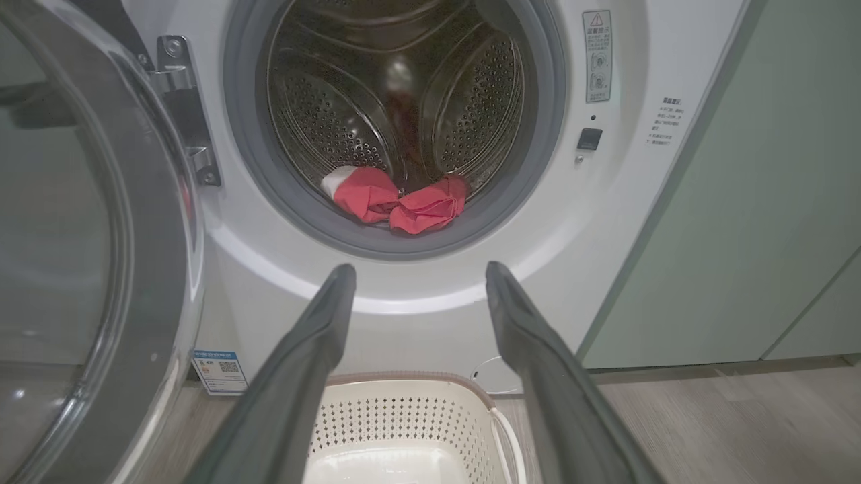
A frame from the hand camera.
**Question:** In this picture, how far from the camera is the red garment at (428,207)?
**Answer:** 18.3 in

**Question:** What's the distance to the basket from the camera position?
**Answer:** 21.3 in

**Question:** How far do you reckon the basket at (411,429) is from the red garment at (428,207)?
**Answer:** 14.4 in

